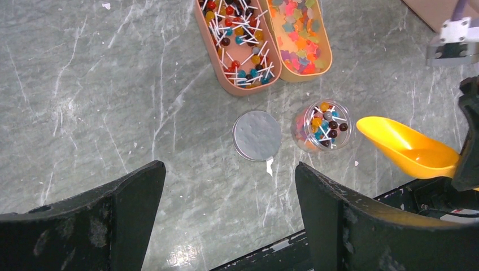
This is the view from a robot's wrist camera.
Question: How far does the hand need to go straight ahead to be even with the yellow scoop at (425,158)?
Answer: Around 4.0 inches.

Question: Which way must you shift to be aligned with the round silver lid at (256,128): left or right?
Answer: Right.

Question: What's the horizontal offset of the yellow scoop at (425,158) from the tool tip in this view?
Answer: Right by 9.8 inches.

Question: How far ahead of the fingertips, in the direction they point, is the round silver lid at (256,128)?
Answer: Around 7.3 inches.

